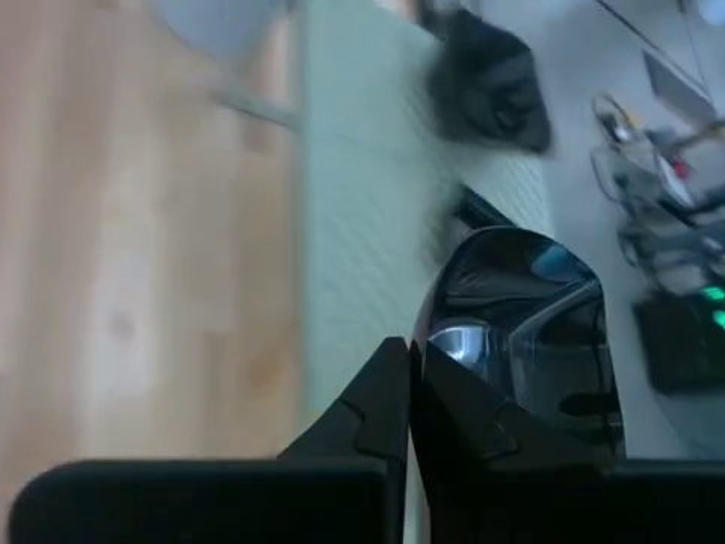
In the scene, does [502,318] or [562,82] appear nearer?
[502,318]

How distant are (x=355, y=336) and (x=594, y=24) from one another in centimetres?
374.8

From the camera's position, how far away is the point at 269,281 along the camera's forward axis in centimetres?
37.3

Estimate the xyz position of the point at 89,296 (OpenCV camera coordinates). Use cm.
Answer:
(-16.5, 1.5, 29.6)

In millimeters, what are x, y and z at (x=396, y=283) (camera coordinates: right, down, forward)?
(18, 6, 264)

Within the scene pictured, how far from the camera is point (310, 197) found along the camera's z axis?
24.7cm

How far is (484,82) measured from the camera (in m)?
0.317

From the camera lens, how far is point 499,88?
328 millimetres

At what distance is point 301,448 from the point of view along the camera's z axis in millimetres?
61

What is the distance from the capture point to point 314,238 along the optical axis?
0.241m

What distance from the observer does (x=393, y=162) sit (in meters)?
0.291

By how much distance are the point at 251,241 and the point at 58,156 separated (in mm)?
136

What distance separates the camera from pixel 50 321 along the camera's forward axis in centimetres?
28.0

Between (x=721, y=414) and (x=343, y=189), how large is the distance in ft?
9.853

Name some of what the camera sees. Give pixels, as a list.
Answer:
- glossy black mini plate [527, 348]

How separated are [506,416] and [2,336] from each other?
292mm

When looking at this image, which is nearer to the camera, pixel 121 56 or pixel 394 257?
pixel 394 257

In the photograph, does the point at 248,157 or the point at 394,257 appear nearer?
the point at 394,257
